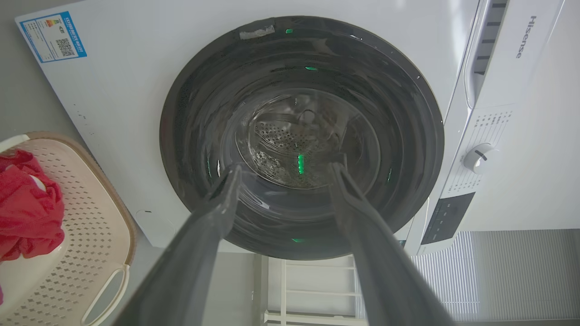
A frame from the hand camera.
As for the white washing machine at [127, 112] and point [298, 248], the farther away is point [298, 248].
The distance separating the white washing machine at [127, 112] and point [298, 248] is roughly 18 inches.
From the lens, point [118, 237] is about 17 inches away.
